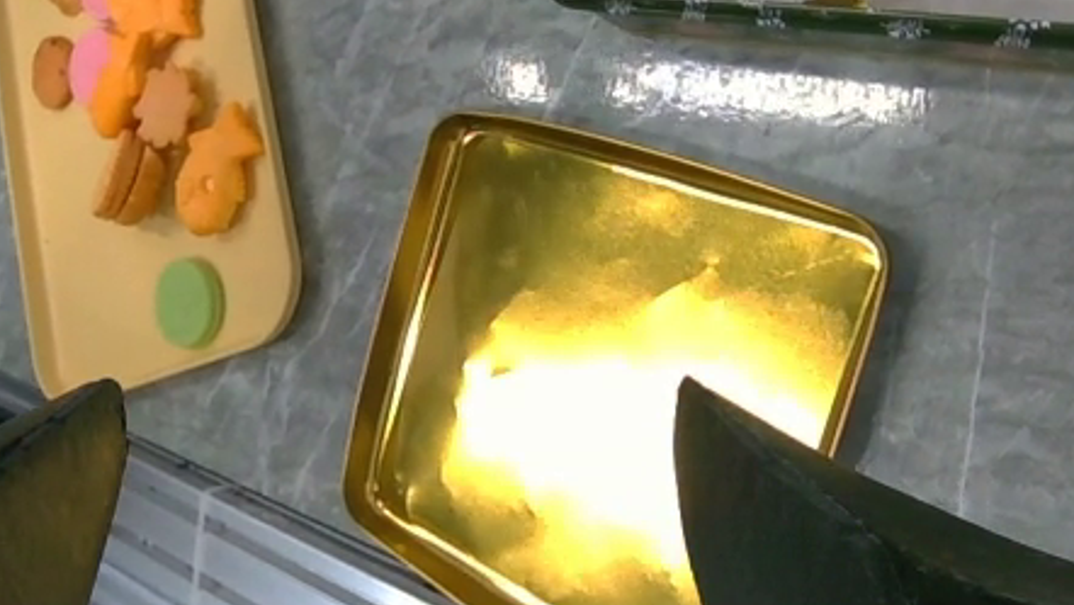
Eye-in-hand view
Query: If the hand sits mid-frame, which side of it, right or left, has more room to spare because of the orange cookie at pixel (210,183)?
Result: right
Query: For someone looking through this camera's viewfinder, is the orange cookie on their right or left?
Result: left
